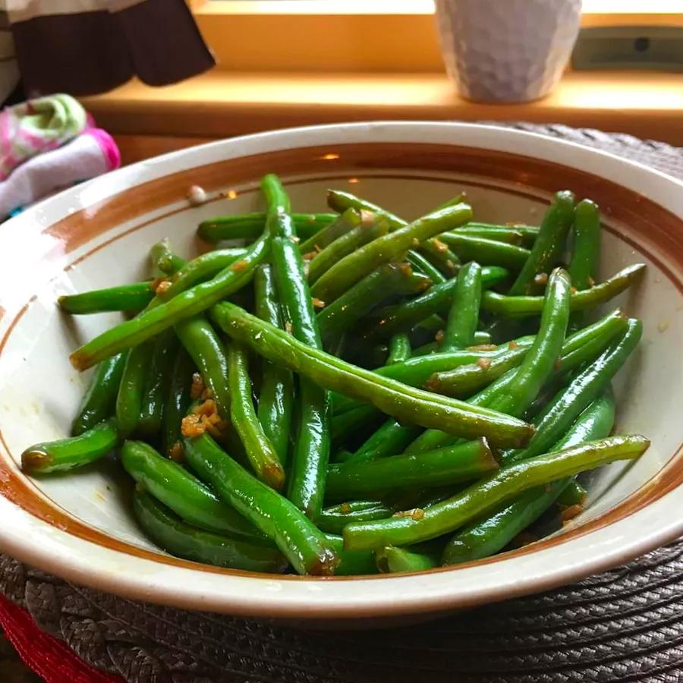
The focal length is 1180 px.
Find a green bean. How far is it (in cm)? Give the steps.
Pixel: (309, 336)
Edge pixels: (272, 175), (318, 512)
Apparent size = √((318 − 272)² + (512 − 175)²) = 340 px
Physical size ≈ 8.6 cm
Depth = focal length × physical size ÷ apparent size = 1180 × 8.6 ÷ 340 = 29.8 cm
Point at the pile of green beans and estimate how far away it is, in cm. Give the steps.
Pixel: (358, 383)
Edge pixels: (26, 451), (636, 347)
Apparent size = √((636 − 26)² + (451 − 347)²) = 619 px
Physical size ≈ 16.0 cm
Depth = focal length × physical size ÷ apparent size = 1180 × 16.0 ÷ 619 = 30.5 cm
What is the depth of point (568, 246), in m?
0.355
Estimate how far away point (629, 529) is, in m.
0.237
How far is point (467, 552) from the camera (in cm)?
26.2
